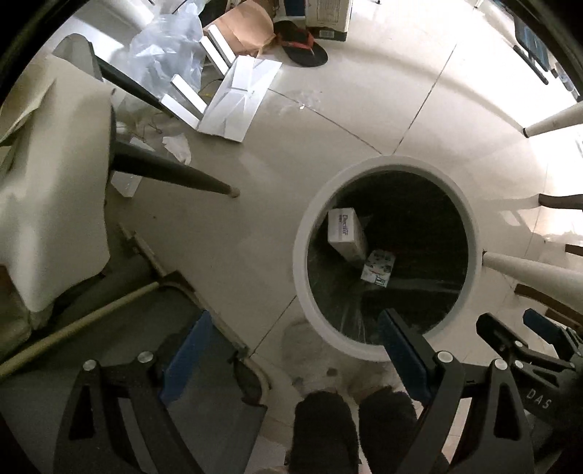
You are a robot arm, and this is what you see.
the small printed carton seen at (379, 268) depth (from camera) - 0.358 m
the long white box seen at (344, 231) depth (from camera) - 0.278 m
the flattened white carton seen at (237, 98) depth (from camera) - 0.451 m
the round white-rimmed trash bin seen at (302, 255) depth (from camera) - 0.244 m
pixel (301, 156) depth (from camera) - 0.485 m
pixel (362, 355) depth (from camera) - 0.252 m
